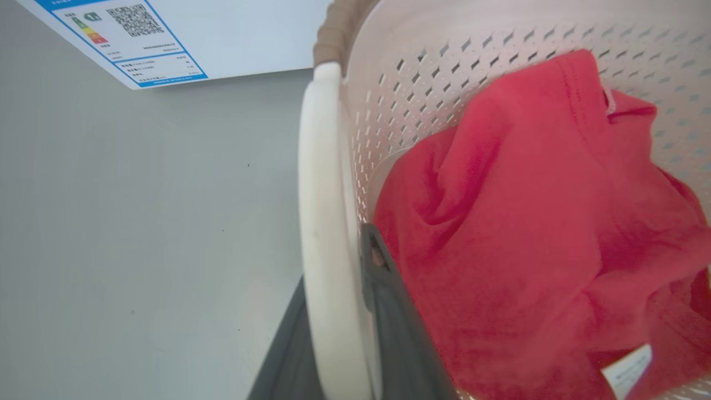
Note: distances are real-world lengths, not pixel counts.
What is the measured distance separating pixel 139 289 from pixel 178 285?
0.04 metres

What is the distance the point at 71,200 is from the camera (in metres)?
0.25

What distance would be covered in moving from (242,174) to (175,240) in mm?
86

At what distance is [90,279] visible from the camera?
0.761ft

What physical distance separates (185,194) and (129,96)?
10.4 cm

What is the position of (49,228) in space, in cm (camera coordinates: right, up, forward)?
(-28.6, -1.7, 24.1)

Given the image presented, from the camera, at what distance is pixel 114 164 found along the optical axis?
246mm

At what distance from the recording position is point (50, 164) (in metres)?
0.25

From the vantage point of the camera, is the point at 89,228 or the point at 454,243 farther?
the point at 89,228

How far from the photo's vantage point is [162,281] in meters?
0.23

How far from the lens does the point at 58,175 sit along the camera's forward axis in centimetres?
24.8

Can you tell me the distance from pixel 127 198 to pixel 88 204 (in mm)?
40

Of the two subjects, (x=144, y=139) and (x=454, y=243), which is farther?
(x=144, y=139)

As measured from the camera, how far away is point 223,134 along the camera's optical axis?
239 millimetres

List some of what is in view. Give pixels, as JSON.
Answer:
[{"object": "blue-edged energy label", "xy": [134, 38]}]

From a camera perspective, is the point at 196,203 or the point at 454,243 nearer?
the point at 454,243

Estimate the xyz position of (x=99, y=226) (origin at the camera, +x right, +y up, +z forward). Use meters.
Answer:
(-0.235, -0.016, 0.242)

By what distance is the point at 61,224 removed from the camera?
0.793ft
